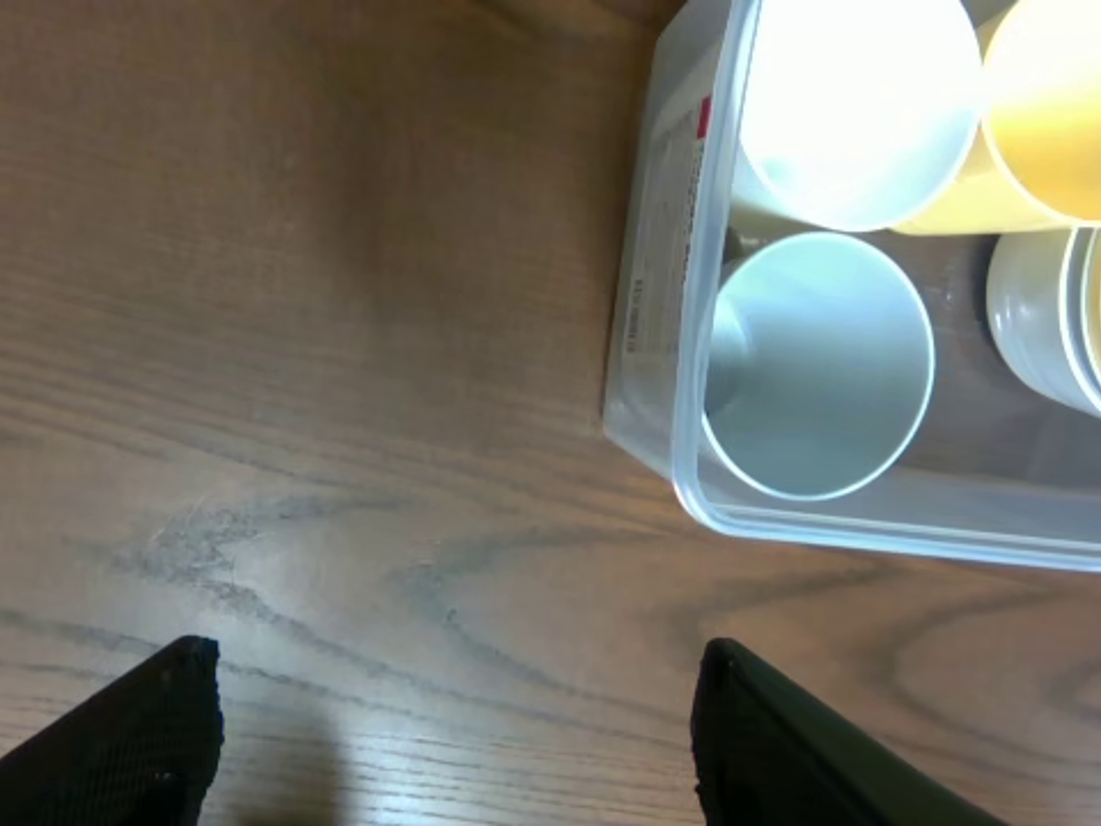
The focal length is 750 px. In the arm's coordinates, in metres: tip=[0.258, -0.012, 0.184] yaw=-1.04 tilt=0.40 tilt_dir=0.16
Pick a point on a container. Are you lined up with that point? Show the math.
Container: pixel (1024, 485)
Where the gripper would land: (366, 456)
Offset right in the picture ~ 0.290 m
Offset up in the picture ~ -0.016 m
Picture right, in the arm's axes = (cos(yaw), sin(yaw)) = (cos(-1.04), sin(-1.04)) = (0.506, -0.862)
Picture up, in the arm's axes = (-sin(yaw), cos(yaw)) = (0.862, 0.506)
Move = offset right * picture right + offset up * picture up = 0.290 * (0.506, -0.862) + (-0.016) * (0.862, 0.506) = (0.133, -0.258) m
New position = tip + move = (0.258, -0.012) + (0.133, -0.258) = (0.391, -0.270) m
Distance to move = sqrt(0.133**2 + (-0.258)**2) = 0.290 m
Lined up (within 0.02 m)? 0.290 >= 0.02, so no
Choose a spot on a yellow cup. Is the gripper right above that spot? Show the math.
Yellow cup: pixel (1070, 164)
Where the gripper would land: (366, 456)
Offset right in the picture ~ 0.220 m
Offset up in the picture ~ 0.103 m
Picture right, in the arm's axes = (cos(yaw), sin(yaw)) = (cos(-1.04), sin(-1.04)) = (0.506, -0.862)
Picture up, in the arm's axes = (-sin(yaw), cos(yaw)) = (0.862, 0.506)
Move = offset right * picture right + offset up * picture up = 0.220 * (0.506, -0.862) + 0.103 * (0.862, 0.506) = (0.200, -0.138) m
New position = tip + move = (0.258, -0.012) + (0.200, -0.138) = (0.458, -0.150) m
Distance to move = sqrt(0.200**2 + (-0.138)**2) = 0.243 m
Lined up (within 0.02 m)? 0.243 >= 0.02, so no
